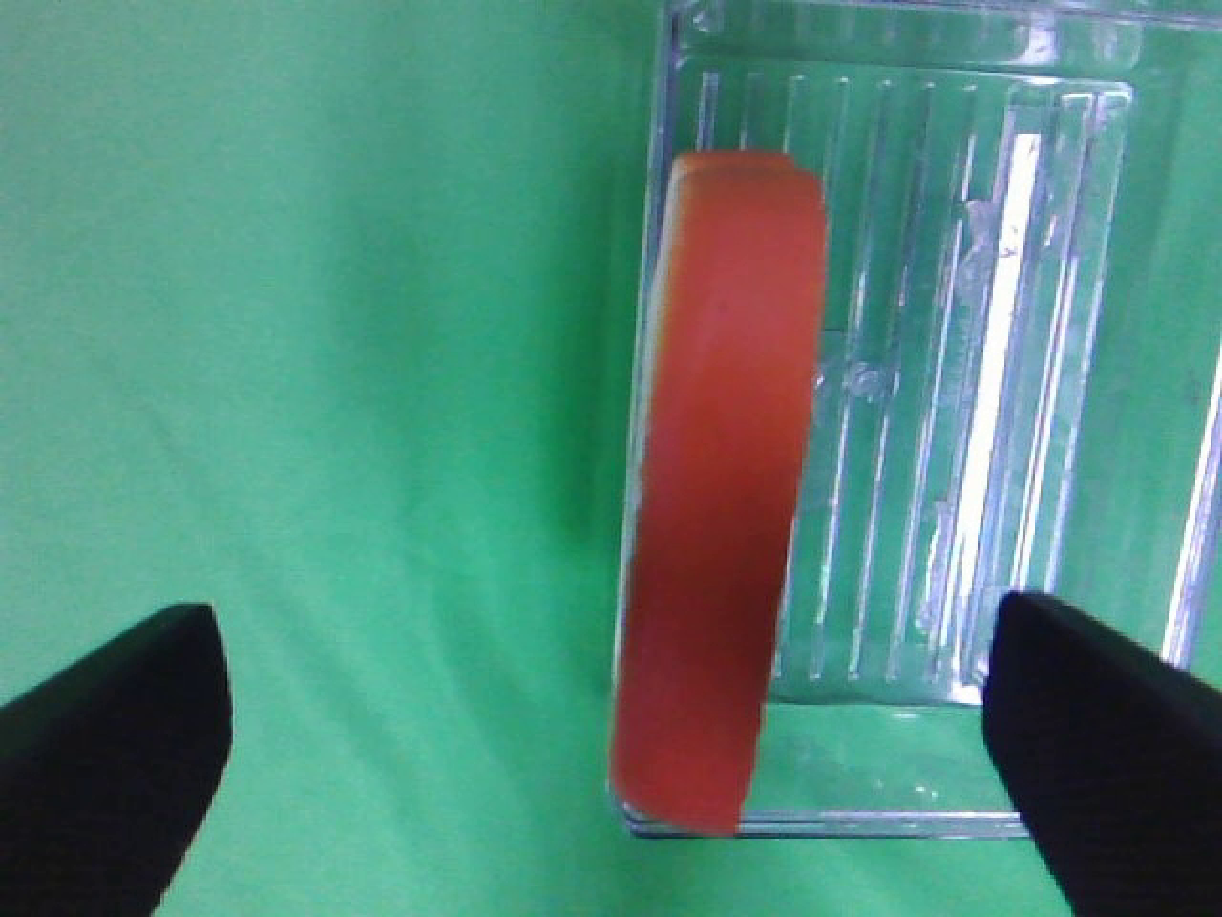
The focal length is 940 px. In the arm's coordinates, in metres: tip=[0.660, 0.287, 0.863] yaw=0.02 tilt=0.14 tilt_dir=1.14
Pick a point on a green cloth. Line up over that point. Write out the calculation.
Green cloth: pixel (319, 243)
Spot straight below the gripper: (604, 651)
Error right in the picture ≈ -0.062 m
Error up in the picture ≈ 0.044 m
Picture right, in the arm's axes = (cos(yaw), sin(yaw)) = (cos(0.02), sin(0.02)) = (1.000, 0.020)
Picture up, in the arm's axes = (-sin(yaw), cos(yaw)) = (-0.020, 1.000)
Move = error right × picture right + error up × picture up = -0.062 × (1.000, 0.020) + 0.044 × (-0.020, 1.000) = (-0.063, 0.043) m
New position = tip + move = (0.660, 0.287) + (-0.063, 0.043) = (0.597, 0.330) m
Distance to move = √((-0.063)² + 0.043²) = 0.076 m
Lined up before the move (within 0.02 m)? 0.076 ≥ 0.02, so no
